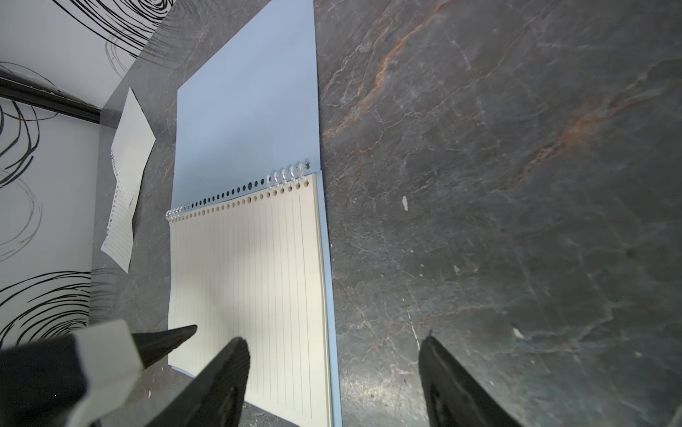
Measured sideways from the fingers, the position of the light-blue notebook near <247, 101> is 3.7 in left.
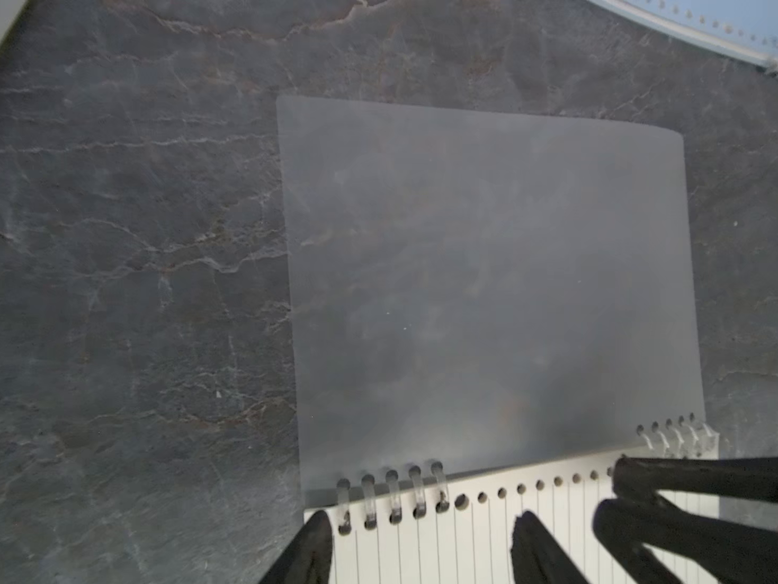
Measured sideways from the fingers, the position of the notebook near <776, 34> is 8.2 in right.
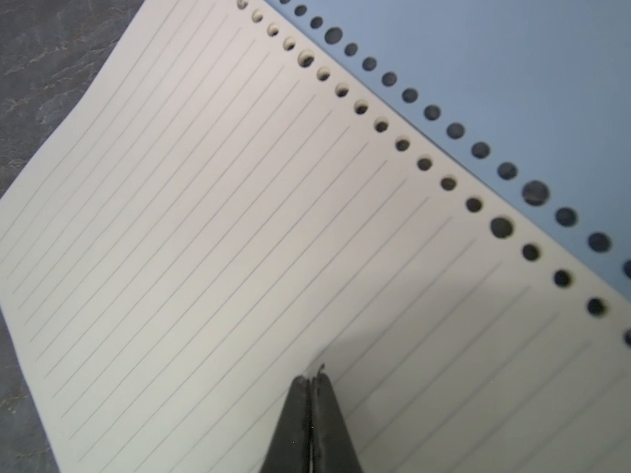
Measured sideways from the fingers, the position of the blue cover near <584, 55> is 3.0 in right.
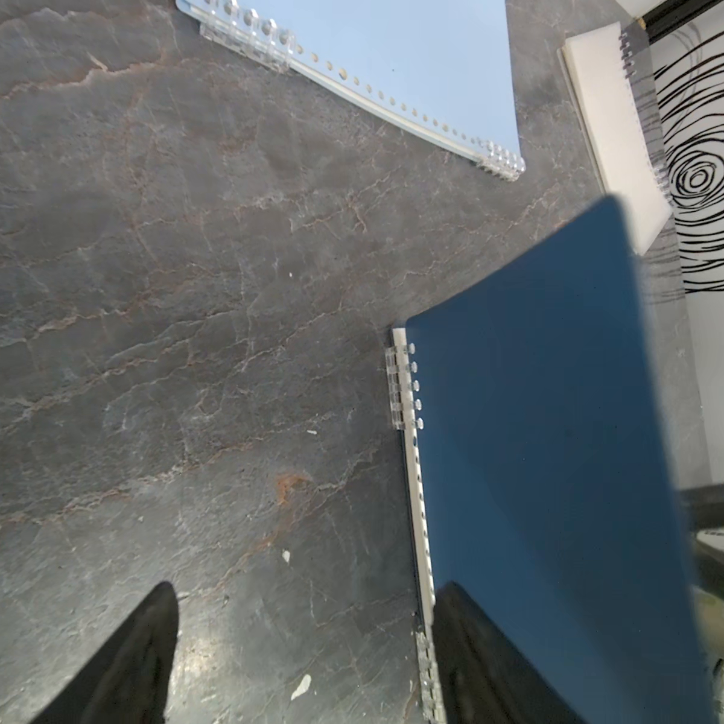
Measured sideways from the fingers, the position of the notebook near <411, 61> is 2.6 in right.
